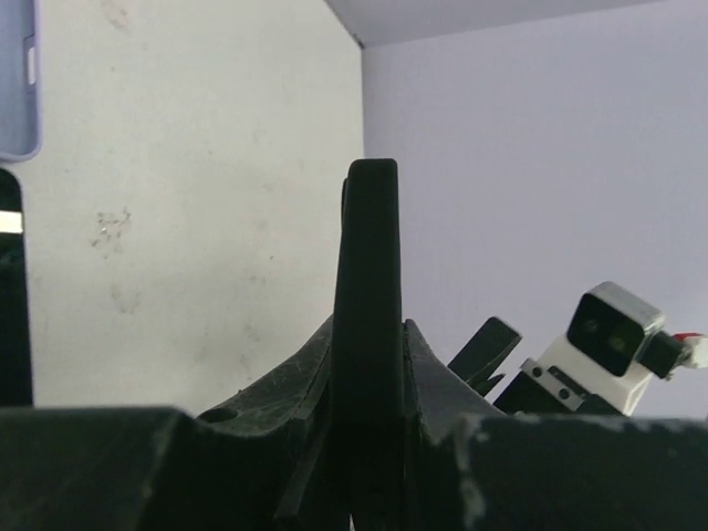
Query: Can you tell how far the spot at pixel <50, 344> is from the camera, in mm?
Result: About 277 mm
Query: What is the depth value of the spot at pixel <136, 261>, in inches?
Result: About 13.3 in
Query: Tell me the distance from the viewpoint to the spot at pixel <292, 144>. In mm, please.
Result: About 565 mm
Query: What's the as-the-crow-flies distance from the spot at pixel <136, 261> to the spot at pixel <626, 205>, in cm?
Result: About 69.5 cm
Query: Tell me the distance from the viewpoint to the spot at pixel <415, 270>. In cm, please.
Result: About 82.8 cm
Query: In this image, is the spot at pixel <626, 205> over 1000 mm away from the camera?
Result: No
